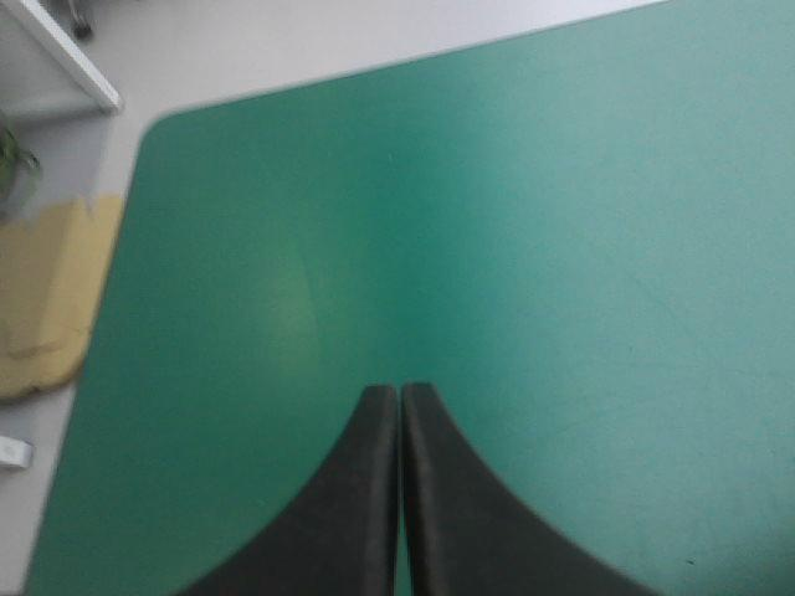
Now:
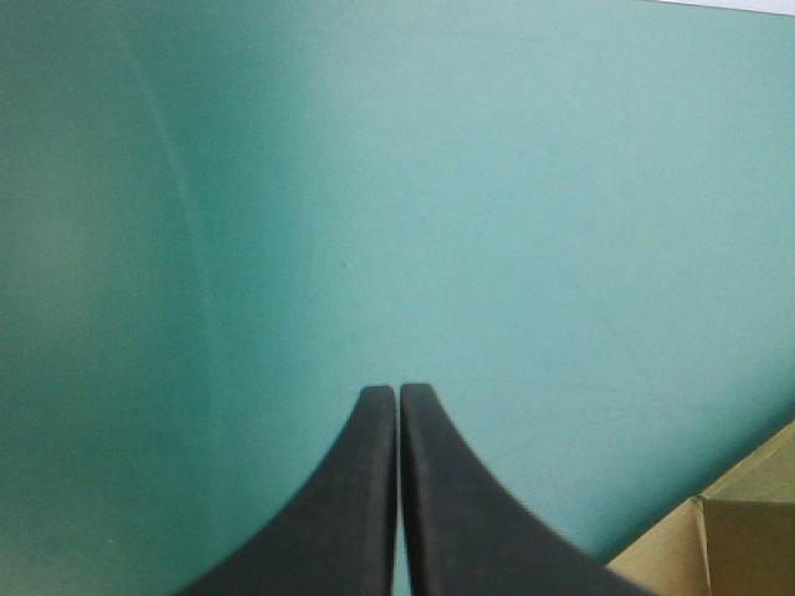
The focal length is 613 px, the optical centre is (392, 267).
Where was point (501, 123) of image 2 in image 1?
[548, 139]
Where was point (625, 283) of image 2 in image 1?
[676, 260]
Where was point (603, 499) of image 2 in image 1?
[656, 458]
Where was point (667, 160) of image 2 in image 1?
[721, 135]
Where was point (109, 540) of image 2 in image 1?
[266, 498]
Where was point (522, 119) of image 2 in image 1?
[568, 131]
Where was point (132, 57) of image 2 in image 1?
[262, 160]
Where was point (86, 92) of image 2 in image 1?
[236, 192]
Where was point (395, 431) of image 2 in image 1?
on the gripper
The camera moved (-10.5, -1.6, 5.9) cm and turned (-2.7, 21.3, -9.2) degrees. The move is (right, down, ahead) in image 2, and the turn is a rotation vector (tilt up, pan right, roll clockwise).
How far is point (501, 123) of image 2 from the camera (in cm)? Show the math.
Match in image 1: (548, 139)
Lens distortion: small
Without the rotation = (548, 139) rotated by (2.7, -21.3, 9.2) degrees = (338, 121)
Disparity in x = 338 − 501 = -163 px
Pixels from centre = 338 − 392 = -54 px
Depth = (focal length × move right − pixels from centre × move ahead) ÷ disparity = (613 × (-10.5) − (-54) × 5.9) ÷ (-163) = (-6436.5 − (-318.6)) ÷ (-163) = -6117.9 ÷ (-163) = 37.5 cm
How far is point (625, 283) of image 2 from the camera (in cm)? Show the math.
Match in image 1: (676, 260)
Lens distortion: small
Without the rotation = (676, 260) rotated by (2.7, -21.3, 9.2) degrees = (431, 257)
Disparity in x = 431 − 625 = -194 px
Pixels from centre = 431 − 392 = 39 px
Depth = (focal length × move right − pixels from centre × move ahead) ÷ disparity = (613 × (-10.5) − 39 × 5.9) ÷ (-194) = (-6436.5 − 230.1) ÷ (-194) = -6666.6 ÷ (-194) = 34.4 cm
